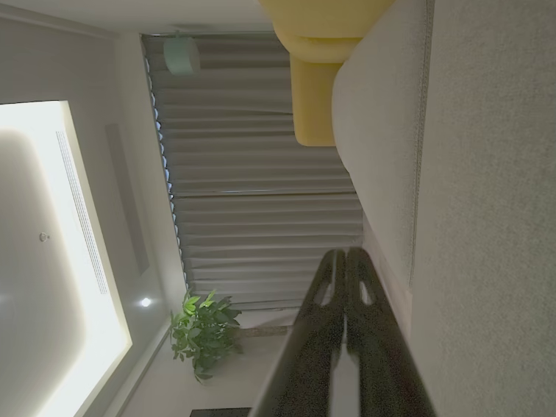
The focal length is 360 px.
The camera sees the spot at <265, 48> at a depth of 3.54 metres.
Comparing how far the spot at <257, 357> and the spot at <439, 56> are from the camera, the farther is the spot at <257, 357>.
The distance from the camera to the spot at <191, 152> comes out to 3.92 metres.
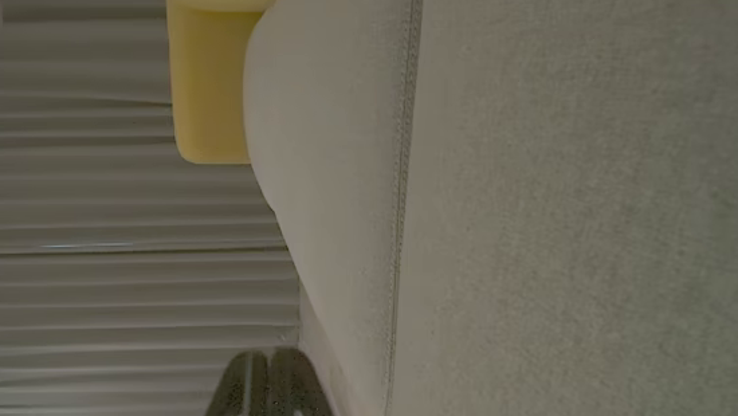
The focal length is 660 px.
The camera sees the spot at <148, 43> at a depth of 3.52 metres.
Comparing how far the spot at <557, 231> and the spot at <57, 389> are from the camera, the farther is the spot at <57, 389>.
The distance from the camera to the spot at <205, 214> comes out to 3.74 metres.
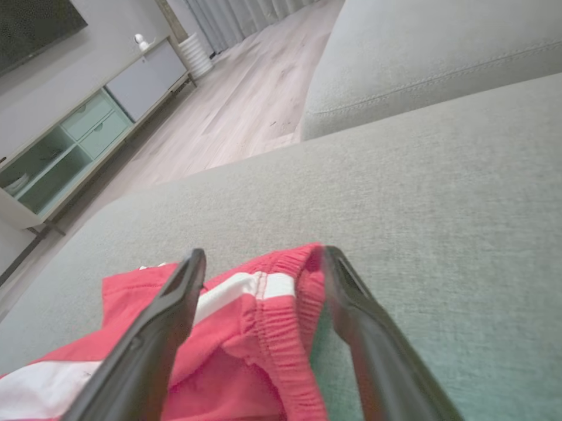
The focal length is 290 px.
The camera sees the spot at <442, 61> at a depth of 0.40 metres.
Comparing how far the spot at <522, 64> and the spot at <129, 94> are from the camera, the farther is the spot at <129, 94>.
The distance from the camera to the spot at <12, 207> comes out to 1.57 metres.
